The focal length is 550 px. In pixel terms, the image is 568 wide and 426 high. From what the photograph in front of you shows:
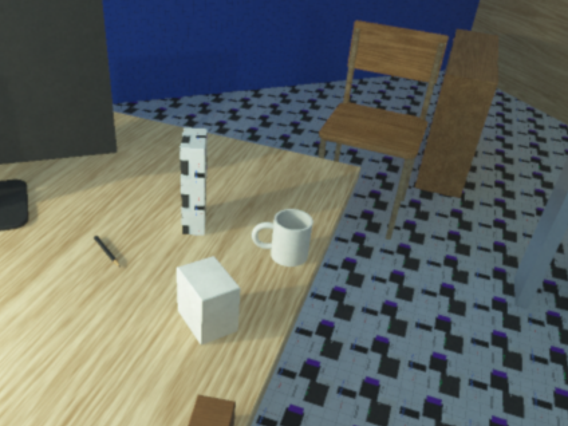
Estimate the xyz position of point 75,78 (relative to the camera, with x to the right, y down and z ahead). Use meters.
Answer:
(-0.362, -0.234, 0.957)

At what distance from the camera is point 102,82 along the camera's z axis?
97.8cm

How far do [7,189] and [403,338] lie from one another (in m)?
1.531

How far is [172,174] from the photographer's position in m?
1.189

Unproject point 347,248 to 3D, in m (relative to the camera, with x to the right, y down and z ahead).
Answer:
(0.292, 0.165, 2.544)

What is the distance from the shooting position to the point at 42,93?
0.949m

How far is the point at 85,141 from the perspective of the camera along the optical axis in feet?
3.361

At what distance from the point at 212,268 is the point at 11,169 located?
1.999ft

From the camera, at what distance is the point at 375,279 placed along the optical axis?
7.801 ft

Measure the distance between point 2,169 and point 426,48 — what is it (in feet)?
6.417

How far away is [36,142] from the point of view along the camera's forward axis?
3.253ft

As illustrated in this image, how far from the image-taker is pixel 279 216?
967 mm

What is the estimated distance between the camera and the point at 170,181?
116.5 cm

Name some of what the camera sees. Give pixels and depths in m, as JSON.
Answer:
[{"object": "box", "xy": [193, 181], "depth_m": 0.952}, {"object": "mug", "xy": [287, 240], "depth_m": 0.934}, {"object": "block", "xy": [210, 425], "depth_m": 0.631}]
